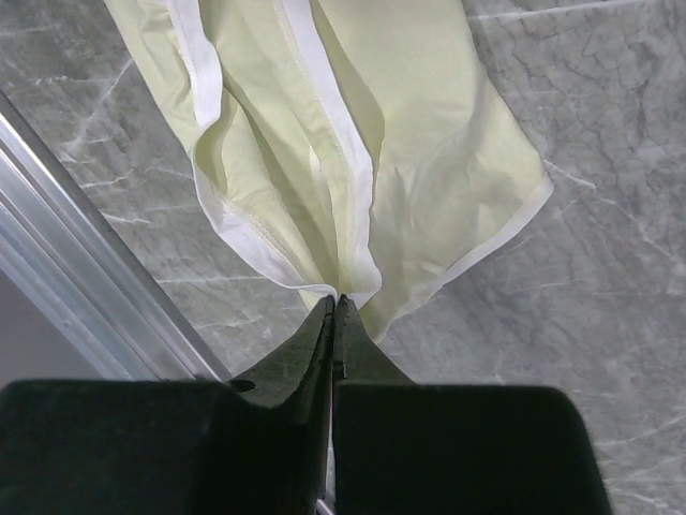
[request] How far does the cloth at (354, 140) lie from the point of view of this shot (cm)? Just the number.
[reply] 18.8
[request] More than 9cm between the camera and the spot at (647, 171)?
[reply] Yes
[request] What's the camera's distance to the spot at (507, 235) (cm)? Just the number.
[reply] 21.2
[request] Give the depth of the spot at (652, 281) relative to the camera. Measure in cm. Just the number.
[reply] 23.7
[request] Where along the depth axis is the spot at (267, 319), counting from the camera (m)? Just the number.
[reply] 0.284
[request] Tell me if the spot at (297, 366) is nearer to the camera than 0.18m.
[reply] Yes
